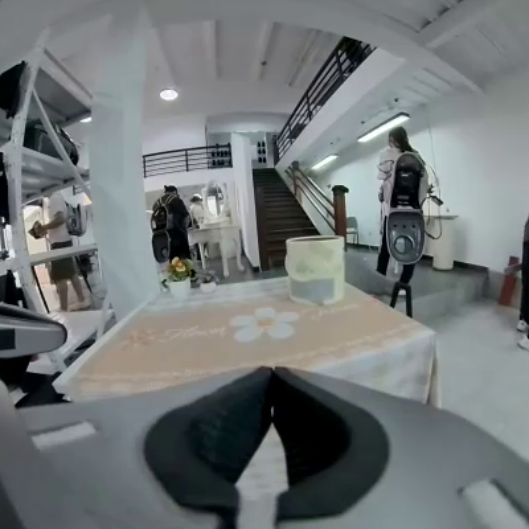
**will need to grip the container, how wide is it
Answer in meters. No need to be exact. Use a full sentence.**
From the image, the width of the container is estimated at 0.17 metres.

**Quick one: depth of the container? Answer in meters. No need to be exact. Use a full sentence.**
From the viewpoint of this photo, the container is 0.53 metres away.

